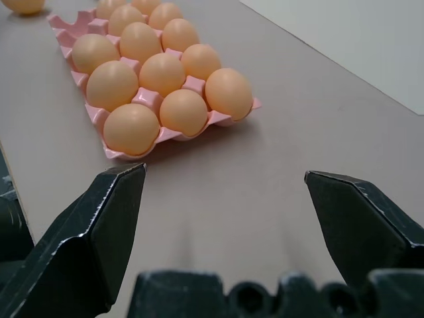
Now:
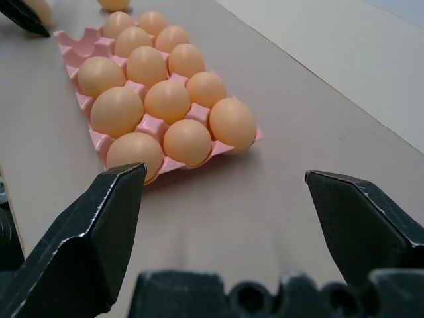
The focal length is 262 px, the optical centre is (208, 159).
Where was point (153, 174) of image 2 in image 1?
[150, 144]
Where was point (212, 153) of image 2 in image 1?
[209, 122]
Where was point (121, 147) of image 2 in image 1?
[117, 117]
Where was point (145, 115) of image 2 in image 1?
[140, 89]
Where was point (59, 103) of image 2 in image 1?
[55, 85]
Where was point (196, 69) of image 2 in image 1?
[190, 43]
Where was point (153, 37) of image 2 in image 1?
[146, 16]
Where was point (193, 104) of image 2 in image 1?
[188, 76]
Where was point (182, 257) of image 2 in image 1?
[182, 222]
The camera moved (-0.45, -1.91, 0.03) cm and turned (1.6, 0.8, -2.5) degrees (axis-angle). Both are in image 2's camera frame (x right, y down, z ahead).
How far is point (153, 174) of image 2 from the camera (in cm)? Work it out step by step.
In image 1: (150, 144)
Lens distortion: small
Corrected for the turn = (150, 144) rotated by (-1.6, -0.8, 2.5) degrees = (147, 149)
Shift in y = 149 - 174 = -25 px
Pixels from centre = 149 - 159 = -10 px
Depth = (focal length * move down - pixels from centre * move ahead) / shift = (262 * (-1.91) - (-10) * 0.03) / (-25) = (-500.42 - (-0.3)) / (-25) = -500.12 / (-25) = 20.0 cm
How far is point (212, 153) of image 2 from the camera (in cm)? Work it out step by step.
In image 1: (209, 122)
Lens distortion: small
Corrected for the turn = (209, 122) rotated by (-1.6, -0.8, 2.5) degrees = (207, 129)
Shift in y = 129 - 153 = -24 px
Pixels from centre = 129 - 159 = -30 px
Depth = (focal length * move down - pixels from centre * move ahead) / shift = (262 * (-1.91) - (-30) * 0.03) / (-24) = (-500.42 - (-0.9)) / (-24) = -499.52 / (-24) = 20.8 cm
